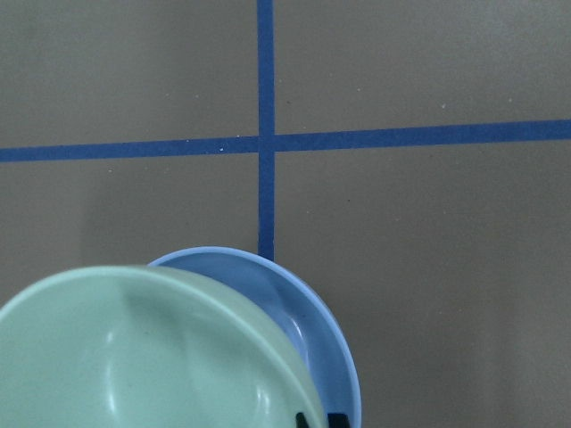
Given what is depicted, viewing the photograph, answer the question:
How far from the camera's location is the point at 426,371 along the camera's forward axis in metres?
0.221

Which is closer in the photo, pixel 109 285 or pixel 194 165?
pixel 109 285

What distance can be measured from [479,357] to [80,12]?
329mm

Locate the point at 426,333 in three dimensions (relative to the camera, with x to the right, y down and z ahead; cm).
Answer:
(7.6, 6.5, 22.2)

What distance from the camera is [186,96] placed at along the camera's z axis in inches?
10.23

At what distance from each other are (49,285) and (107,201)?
0.111 metres

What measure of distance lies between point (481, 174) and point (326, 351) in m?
0.126

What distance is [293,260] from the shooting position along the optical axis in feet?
0.790

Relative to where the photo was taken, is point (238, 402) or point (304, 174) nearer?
point (238, 402)

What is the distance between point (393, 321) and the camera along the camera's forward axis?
22.6 centimetres

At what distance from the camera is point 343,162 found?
0.234m

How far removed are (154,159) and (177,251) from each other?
0.206 feet

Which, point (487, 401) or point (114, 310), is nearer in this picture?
point (114, 310)

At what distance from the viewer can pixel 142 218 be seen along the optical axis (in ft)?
0.875

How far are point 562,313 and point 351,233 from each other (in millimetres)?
112

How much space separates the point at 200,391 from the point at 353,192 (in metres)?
0.129

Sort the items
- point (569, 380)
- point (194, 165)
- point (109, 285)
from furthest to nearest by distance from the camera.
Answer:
point (194, 165) → point (569, 380) → point (109, 285)

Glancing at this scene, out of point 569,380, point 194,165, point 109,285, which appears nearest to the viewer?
point 109,285

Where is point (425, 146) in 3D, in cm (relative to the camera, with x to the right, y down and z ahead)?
(7.6, -3.6, 22.3)

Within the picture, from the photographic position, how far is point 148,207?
26.6 cm

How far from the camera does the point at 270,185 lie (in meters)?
0.245

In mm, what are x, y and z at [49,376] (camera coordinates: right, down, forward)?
(-103, 72, 179)

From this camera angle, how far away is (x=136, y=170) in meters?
0.268
